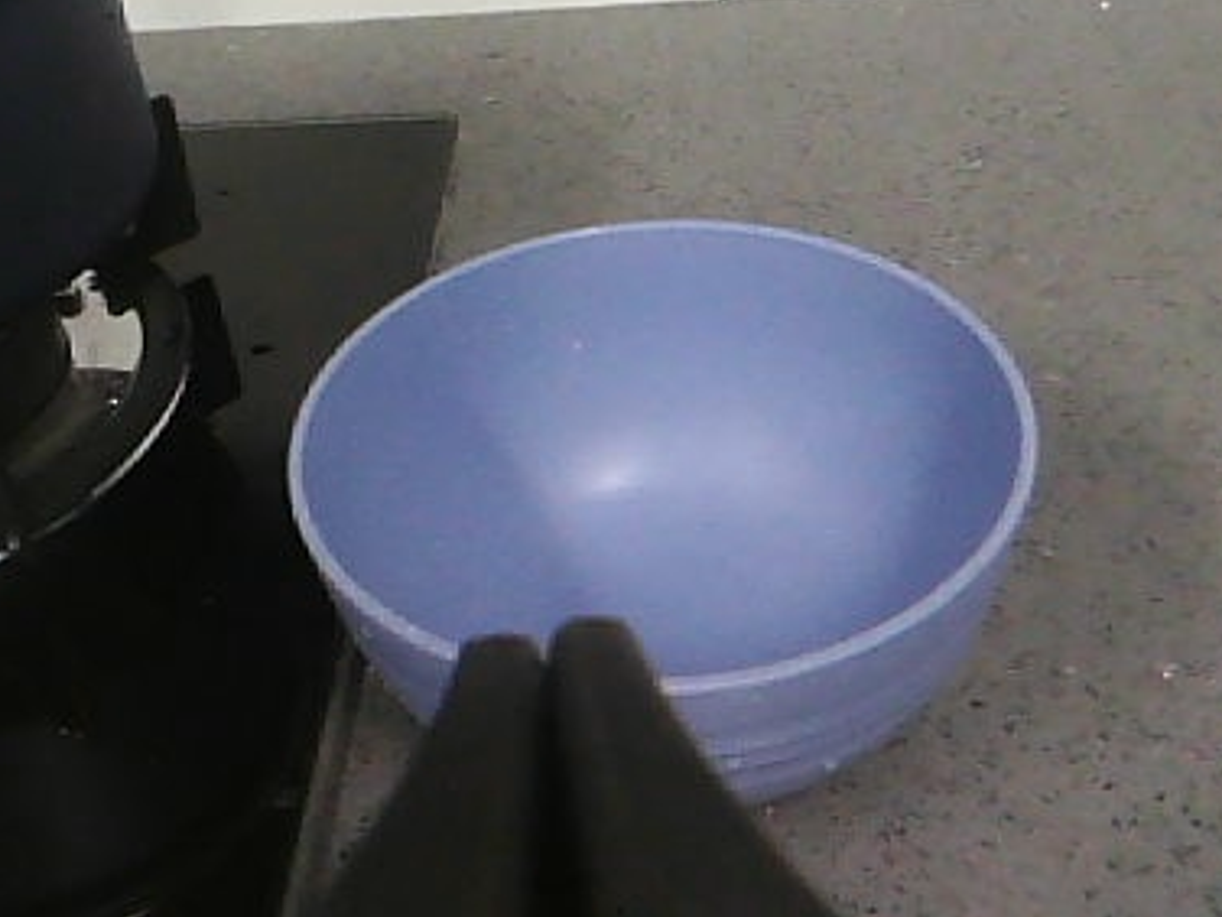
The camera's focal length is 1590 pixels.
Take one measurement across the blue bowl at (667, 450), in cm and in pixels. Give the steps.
Physical size: about 14.7 cm
Edges: (301, 405), (1004, 570)
Apparent size = sqrt((1004 - 301)^2 + (570 - 405)^2) = 722 px
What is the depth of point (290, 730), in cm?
35.9
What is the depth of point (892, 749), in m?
0.342
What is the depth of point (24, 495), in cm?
41.3
